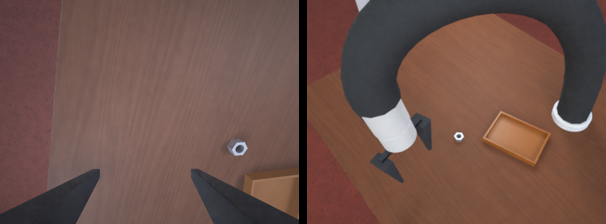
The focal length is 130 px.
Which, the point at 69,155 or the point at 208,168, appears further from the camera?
the point at 208,168

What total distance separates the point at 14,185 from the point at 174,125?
1.641 meters

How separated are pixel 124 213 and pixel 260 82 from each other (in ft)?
0.872

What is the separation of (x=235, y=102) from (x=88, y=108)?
0.611ft

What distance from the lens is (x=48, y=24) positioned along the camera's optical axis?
0.851m

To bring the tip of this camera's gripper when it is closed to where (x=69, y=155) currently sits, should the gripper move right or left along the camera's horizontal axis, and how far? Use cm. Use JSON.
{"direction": "left", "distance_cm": 10.0}

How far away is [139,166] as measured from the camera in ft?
0.574

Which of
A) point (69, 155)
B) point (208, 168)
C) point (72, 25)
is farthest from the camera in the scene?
point (208, 168)

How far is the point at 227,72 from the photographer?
155mm

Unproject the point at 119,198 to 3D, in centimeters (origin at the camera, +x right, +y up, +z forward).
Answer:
(-4.4, -12.6, 18.4)

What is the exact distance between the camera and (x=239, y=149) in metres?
0.176

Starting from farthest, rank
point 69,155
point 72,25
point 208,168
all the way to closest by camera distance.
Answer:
point 208,168 > point 69,155 > point 72,25

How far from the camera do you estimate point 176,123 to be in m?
0.165

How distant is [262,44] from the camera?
0.151 m

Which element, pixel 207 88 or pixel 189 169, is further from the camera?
pixel 189 169

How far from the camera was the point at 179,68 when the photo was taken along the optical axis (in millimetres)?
149

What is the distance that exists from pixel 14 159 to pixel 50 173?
1.355 m

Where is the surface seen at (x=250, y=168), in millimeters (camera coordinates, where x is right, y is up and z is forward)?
(153, -86, 191)

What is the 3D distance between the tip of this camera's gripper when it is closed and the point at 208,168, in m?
0.121

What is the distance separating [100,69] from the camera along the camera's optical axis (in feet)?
0.469

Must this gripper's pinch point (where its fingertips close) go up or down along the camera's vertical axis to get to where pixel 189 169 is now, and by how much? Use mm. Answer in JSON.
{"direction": "down", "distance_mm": 30}

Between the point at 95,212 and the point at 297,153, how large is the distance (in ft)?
1.036

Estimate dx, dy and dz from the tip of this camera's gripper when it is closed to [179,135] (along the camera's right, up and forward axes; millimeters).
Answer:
(44, 21, 61)

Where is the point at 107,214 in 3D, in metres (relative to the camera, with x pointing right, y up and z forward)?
(-0.063, -0.154, 0.189)

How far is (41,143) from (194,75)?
4.329 ft

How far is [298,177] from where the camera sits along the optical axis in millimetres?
198
